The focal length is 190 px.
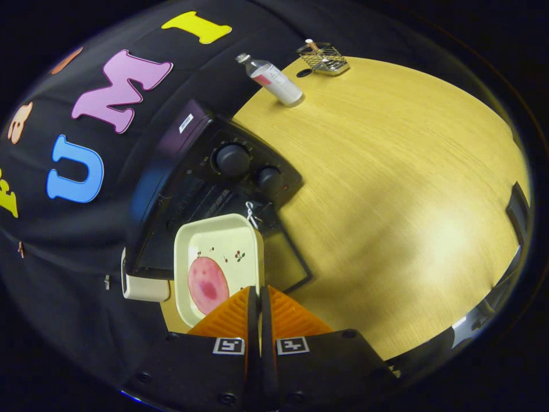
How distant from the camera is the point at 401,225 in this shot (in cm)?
20.0

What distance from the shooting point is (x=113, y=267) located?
70.7cm

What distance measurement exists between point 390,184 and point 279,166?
0.515 feet

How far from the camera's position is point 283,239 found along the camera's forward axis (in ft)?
0.99

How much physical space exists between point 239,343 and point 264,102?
1.976 ft

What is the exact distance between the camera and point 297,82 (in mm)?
421

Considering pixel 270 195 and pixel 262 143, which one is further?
pixel 270 195

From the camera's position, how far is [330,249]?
0.828ft

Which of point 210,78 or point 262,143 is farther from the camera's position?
point 210,78

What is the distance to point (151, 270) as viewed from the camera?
0.27m

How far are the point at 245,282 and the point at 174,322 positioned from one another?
0.55 meters

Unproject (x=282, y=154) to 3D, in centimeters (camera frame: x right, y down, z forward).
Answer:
(1.8, -11.9, 36.7)

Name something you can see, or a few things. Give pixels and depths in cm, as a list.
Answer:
- food plate (218, 257): 18.3 cm

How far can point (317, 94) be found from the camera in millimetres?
359

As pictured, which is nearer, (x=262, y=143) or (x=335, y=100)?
(x=262, y=143)

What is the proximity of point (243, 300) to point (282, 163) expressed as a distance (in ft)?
0.61

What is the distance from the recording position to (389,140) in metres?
0.24

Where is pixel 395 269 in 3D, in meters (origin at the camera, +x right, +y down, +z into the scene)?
(0.154, 0.088, 0.186)
